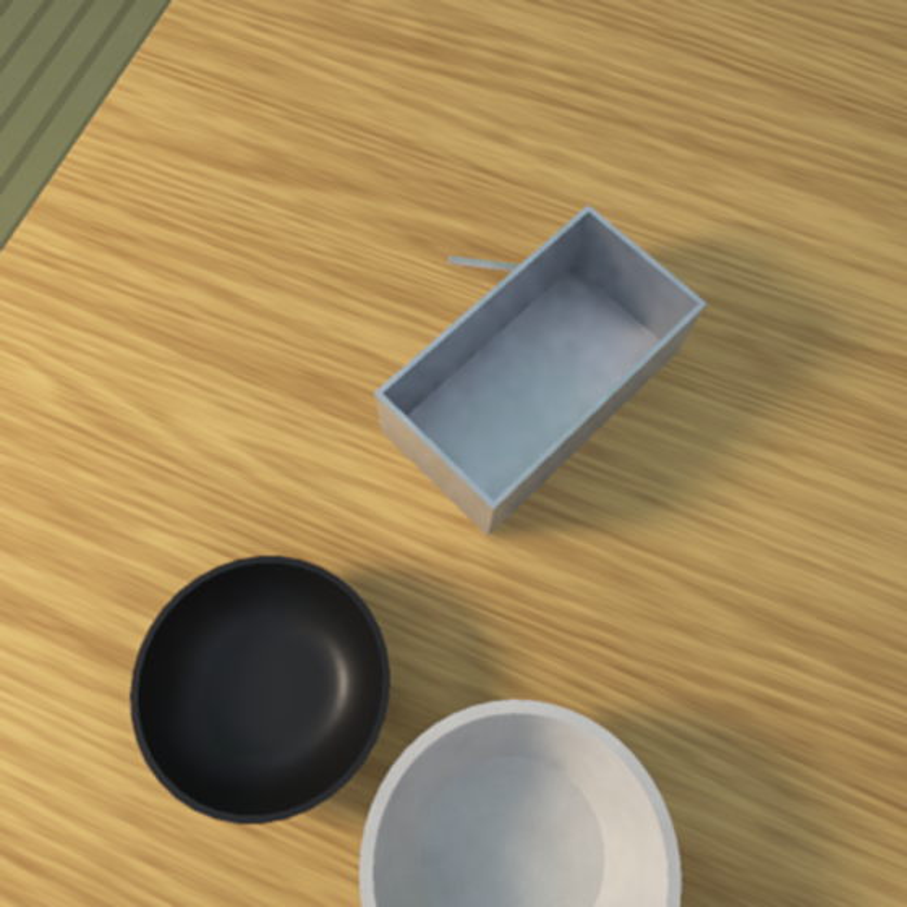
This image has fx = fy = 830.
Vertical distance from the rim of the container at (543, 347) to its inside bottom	4.7cm
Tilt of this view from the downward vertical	19°
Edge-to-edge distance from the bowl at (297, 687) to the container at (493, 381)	6.1cm
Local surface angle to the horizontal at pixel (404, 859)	54°
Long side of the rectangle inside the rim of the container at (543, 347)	12.9cm
